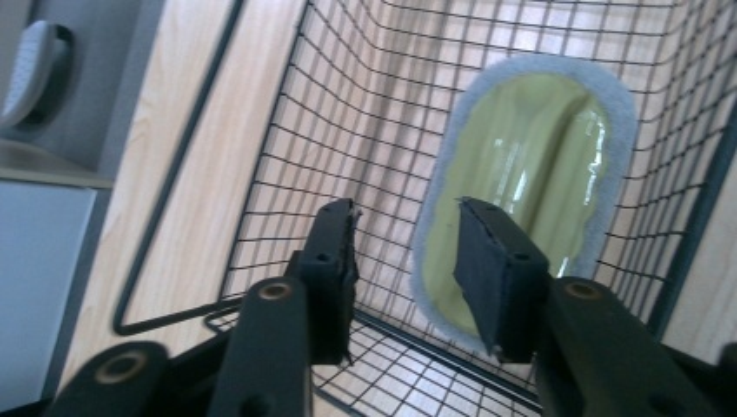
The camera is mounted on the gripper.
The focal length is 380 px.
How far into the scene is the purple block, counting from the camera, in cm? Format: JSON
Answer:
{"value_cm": null}
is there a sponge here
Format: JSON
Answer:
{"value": true}
